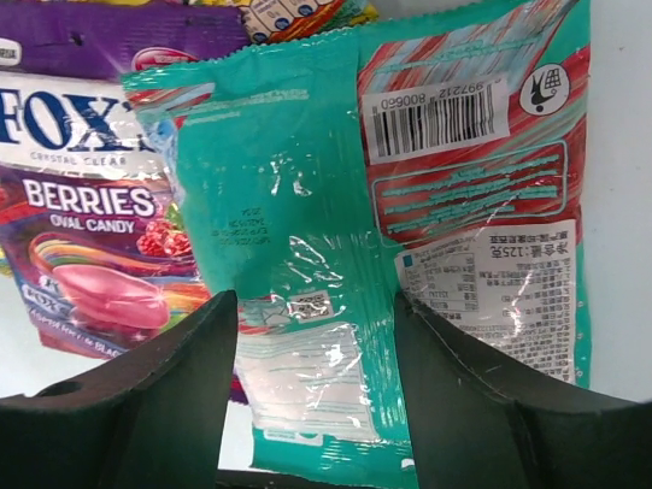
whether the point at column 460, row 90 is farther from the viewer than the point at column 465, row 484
Yes
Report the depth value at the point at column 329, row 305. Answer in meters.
0.145 meters
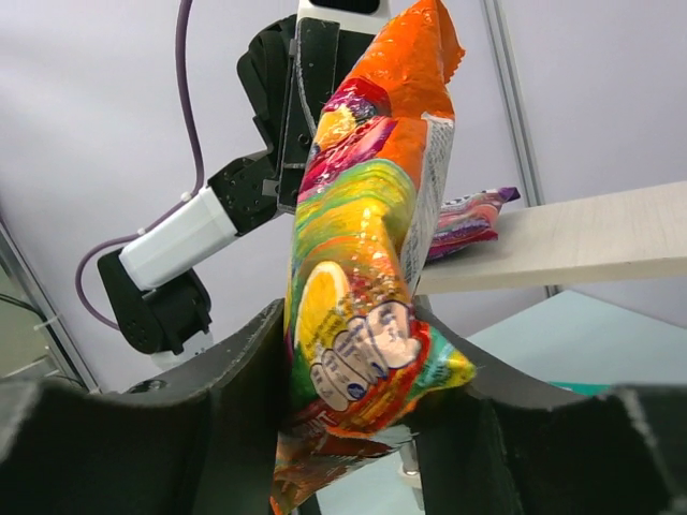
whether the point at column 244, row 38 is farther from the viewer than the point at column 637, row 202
Yes
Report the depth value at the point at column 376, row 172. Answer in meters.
0.100 meters
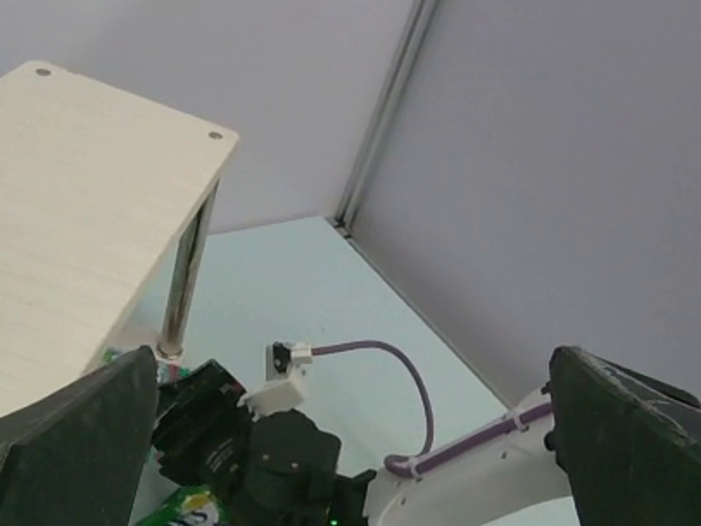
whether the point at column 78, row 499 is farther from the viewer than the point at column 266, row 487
No
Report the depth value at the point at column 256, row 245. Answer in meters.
1.078 meters
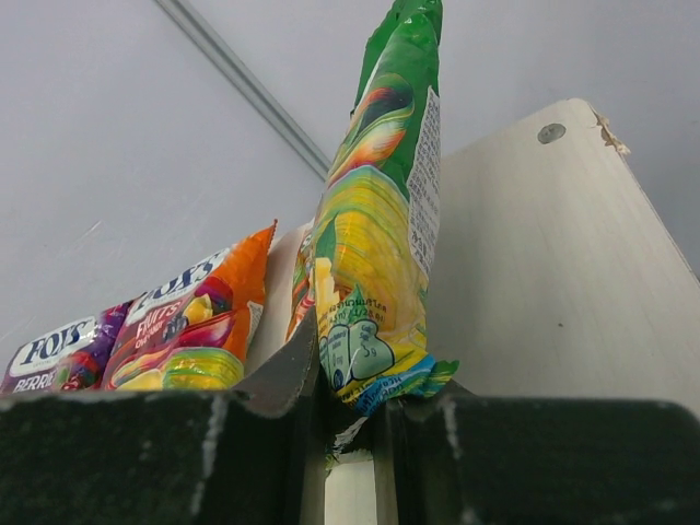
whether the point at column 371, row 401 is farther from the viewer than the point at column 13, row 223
No
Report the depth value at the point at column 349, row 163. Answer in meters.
0.110 meters
